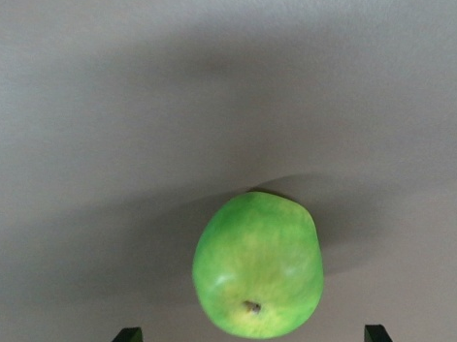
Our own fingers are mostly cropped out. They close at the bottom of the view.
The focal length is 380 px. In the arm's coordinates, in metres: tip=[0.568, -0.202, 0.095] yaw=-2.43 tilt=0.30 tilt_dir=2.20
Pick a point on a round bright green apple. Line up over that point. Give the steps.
Round bright green apple: at (258, 276)
Going straight down, the gripper lands at: (259, 280)
Offset right in the picture: about 0.000 m
Offset up in the picture: about 0.003 m
Picture right, in the arm's axes = (cos(yaw), sin(yaw)) = (cos(-2.43), sin(-2.43)) = (-0.757, -0.653)
Picture up, in the arm's axes = (-sin(yaw), cos(yaw)) = (0.653, -0.757)
Move = offset right * picture right + offset up * picture up = 0.000 * (-0.757, -0.653) + 0.003 * (0.653, -0.757) = (0.002, -0.002) m
Goal = tip + move = (0.568, -0.202) + (0.002, -0.002) = (0.570, -0.204) m
Length of the move = sqrt(0.002^2 + (-0.002)^2) = 0.003 m
Lined up already (within 0.02 m)? 0.003 < 0.02, so yes
